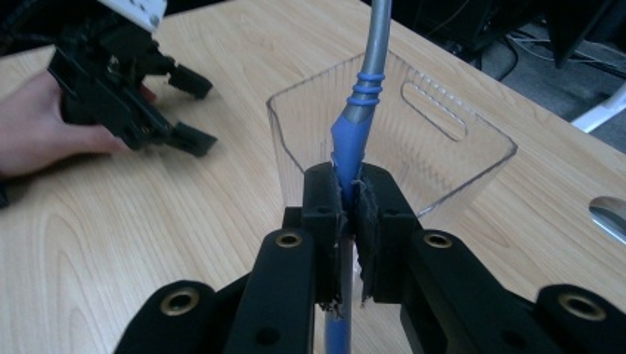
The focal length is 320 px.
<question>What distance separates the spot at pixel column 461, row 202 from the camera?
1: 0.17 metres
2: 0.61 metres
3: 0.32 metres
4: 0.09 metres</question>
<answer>1</answer>
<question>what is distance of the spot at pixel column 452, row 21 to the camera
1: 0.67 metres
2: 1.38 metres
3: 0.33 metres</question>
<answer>2</answer>
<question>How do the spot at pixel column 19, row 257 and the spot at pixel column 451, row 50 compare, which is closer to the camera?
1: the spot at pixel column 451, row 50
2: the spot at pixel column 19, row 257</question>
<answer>2</answer>
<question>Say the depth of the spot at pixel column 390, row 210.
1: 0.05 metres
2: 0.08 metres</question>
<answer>2</answer>
